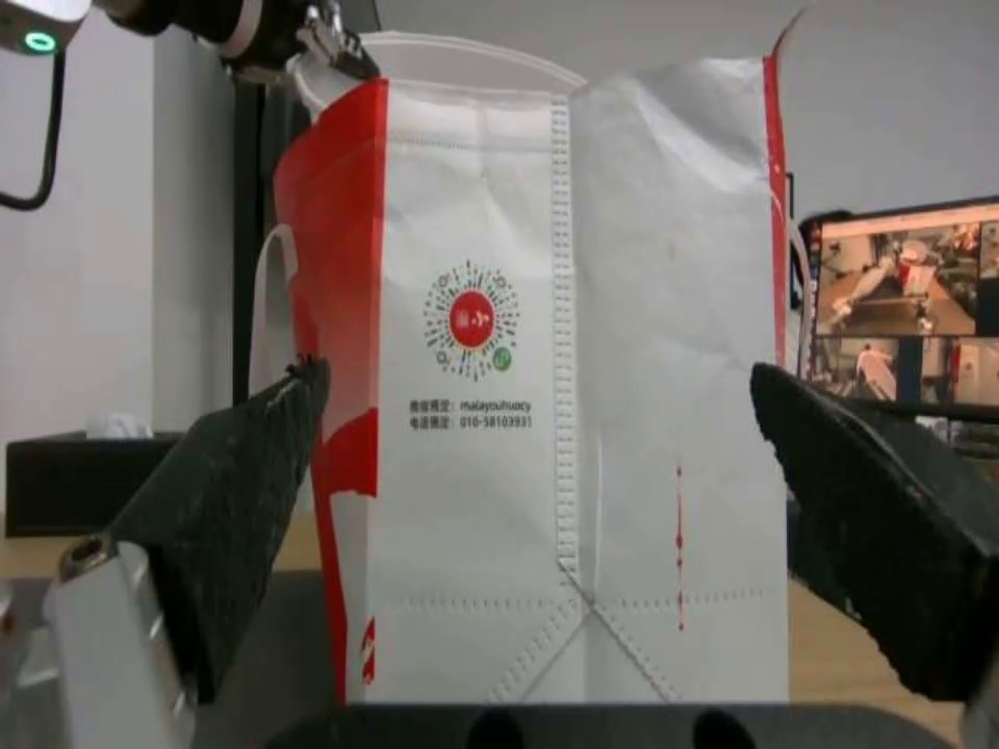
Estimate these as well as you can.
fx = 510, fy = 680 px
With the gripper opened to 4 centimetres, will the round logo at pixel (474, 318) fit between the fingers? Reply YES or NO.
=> YES
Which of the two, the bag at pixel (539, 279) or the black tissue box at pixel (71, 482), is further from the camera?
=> black tissue box
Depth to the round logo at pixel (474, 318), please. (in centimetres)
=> 24.8
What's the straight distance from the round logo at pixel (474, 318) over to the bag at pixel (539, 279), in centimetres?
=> 3.6
